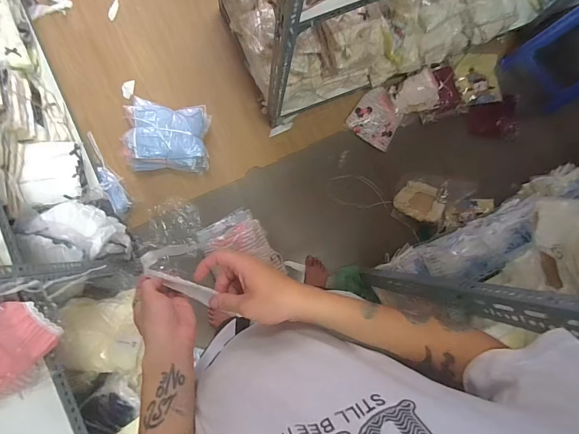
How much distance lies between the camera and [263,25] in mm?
1227

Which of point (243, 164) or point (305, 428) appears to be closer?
point (305, 428)

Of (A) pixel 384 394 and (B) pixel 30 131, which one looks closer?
(A) pixel 384 394

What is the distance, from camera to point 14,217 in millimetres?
1021

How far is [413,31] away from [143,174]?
129.5 cm

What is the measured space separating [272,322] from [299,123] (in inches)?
50.56

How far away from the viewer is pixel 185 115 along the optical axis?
1.409 meters

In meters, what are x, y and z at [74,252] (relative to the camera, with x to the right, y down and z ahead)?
(-0.650, 0.108, 1.012)

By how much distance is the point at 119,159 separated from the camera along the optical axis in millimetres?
1490

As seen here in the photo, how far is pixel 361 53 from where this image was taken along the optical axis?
1.308m

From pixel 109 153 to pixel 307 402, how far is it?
149.4 cm

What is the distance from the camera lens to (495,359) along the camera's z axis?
0.353m

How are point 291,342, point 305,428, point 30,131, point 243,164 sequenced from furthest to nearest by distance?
point 243,164 → point 30,131 → point 291,342 → point 305,428

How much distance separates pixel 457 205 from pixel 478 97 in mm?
523

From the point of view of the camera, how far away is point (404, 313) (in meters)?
0.405

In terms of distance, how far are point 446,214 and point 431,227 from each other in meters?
0.089

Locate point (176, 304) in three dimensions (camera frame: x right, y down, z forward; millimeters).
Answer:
(-161, 124, 478)

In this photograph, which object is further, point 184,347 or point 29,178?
point 29,178

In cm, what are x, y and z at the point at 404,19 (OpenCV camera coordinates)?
(46.4, -79.9, 138.3)

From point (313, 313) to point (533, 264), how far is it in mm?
553

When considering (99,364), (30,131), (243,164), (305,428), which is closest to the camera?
(305,428)

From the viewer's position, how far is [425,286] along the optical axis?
1.135 meters

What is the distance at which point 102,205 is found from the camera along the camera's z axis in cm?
121.5
